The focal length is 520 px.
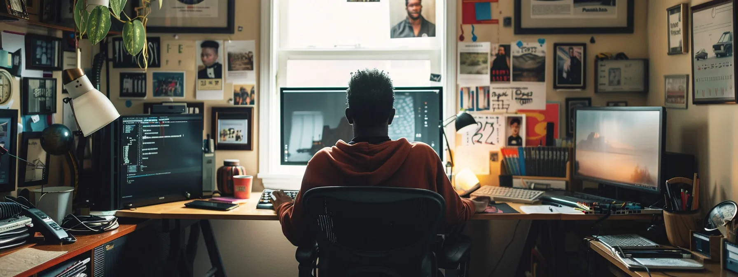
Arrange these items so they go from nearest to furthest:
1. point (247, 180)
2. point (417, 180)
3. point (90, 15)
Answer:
1. point (417, 180)
2. point (90, 15)
3. point (247, 180)

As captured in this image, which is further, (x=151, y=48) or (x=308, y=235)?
(x=151, y=48)

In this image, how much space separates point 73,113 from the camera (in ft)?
6.09

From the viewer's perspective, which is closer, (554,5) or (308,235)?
(308,235)

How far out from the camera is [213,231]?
2.80m

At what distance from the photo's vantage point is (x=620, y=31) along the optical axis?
8.59ft

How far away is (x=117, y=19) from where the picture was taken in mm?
2438

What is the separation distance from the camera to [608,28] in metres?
2.62

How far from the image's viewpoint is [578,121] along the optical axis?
2.44 meters

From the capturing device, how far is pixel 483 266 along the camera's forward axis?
8.99 feet

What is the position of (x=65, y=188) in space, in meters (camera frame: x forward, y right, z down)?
(2.15, -1.27, 0.21)

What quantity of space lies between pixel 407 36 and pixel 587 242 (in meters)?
1.33

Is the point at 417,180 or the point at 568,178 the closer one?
the point at 417,180

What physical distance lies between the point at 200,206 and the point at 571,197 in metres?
1.62

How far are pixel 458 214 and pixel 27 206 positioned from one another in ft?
5.13

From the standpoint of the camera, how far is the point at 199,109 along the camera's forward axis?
270 cm

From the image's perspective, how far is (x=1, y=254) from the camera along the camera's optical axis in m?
1.65

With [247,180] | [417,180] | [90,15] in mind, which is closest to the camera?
[417,180]

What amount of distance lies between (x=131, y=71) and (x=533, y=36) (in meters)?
2.10

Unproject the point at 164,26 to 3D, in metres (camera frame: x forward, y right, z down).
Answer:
(2.69, -1.07, -0.58)

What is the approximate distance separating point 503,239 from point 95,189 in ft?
6.45

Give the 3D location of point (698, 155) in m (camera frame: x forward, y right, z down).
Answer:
(2.18, 1.39, 0.07)

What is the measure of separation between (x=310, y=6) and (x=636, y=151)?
1735 millimetres
